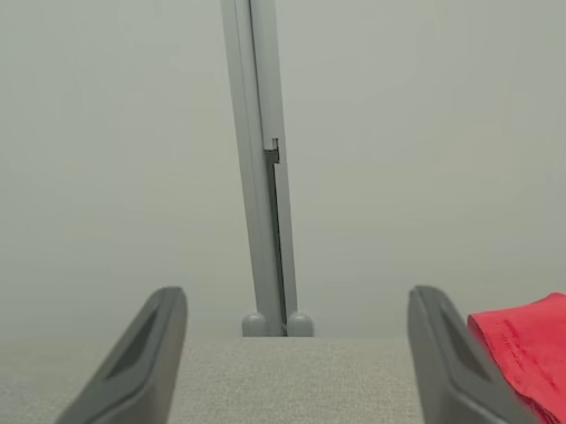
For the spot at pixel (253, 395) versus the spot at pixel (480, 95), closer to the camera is the spot at pixel (253, 395).
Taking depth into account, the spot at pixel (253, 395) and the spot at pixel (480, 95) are 50.6 centimeters apart.
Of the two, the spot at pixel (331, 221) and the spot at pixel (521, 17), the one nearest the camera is the spot at pixel (521, 17).
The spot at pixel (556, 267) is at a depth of 74.9 centimeters.
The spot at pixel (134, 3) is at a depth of 75.8 centimeters.
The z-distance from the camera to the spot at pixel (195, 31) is 75.4 centimeters.
